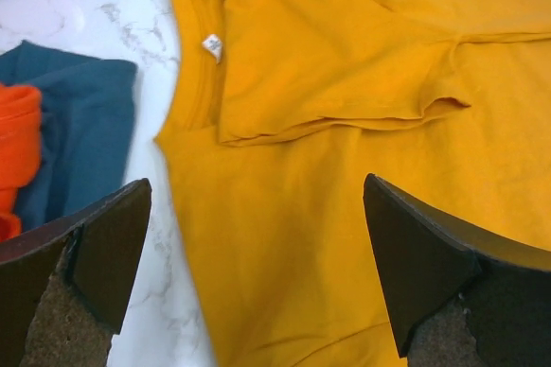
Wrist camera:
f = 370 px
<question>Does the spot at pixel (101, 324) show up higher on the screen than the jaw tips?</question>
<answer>No.</answer>
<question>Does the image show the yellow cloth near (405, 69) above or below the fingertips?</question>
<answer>Above.</answer>
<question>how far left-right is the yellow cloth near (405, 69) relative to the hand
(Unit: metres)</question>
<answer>Right 0.103 metres.</answer>
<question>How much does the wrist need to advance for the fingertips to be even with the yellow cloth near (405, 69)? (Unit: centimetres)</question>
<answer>12.2 centimetres.</answer>
